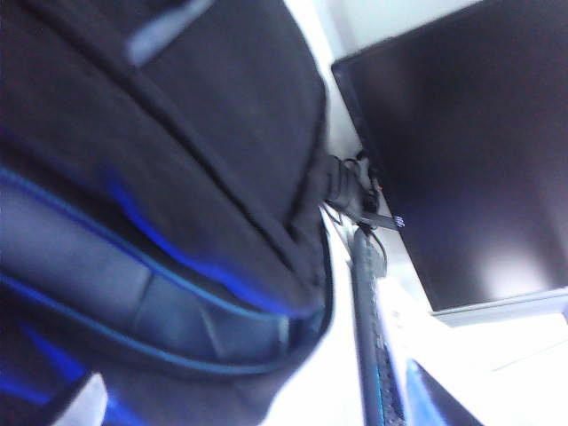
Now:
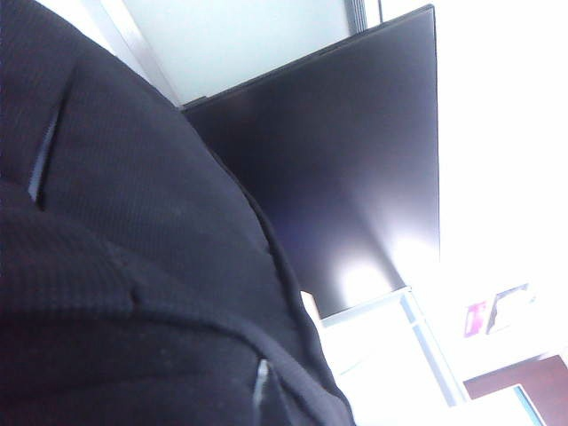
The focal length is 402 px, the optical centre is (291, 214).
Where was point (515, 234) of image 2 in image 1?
out of view
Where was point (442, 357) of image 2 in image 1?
out of view
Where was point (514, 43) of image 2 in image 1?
out of view
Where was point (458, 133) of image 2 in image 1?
out of view
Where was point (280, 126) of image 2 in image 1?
[474, 94]
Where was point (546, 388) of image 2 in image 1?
out of view
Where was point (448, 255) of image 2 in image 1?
out of view
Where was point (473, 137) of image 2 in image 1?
out of view
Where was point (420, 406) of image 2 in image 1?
out of view
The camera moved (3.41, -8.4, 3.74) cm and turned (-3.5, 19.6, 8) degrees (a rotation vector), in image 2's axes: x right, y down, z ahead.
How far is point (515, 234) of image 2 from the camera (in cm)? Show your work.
In image 1: out of view, so can't triangulate
Depth by eye ≈ 110.8 cm
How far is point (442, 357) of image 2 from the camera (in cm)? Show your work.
In image 1: out of view, so can't triangulate
Depth by eye ≈ 86.6 cm
